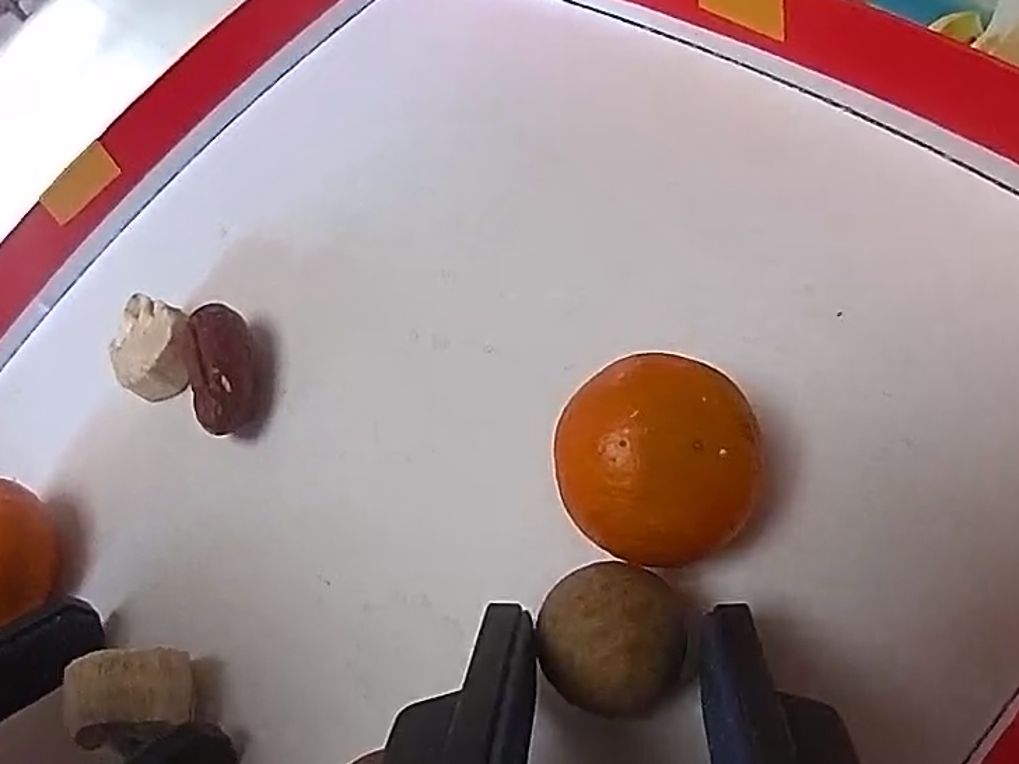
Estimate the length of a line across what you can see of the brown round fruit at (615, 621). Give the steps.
Physical size ≈ 2.3 cm
Edge pixels: (615, 561), (615, 718)
Size in pixels = 718 - 561 = 157 px
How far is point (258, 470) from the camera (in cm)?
16.7
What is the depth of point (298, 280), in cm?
19.1
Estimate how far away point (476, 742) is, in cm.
8.7
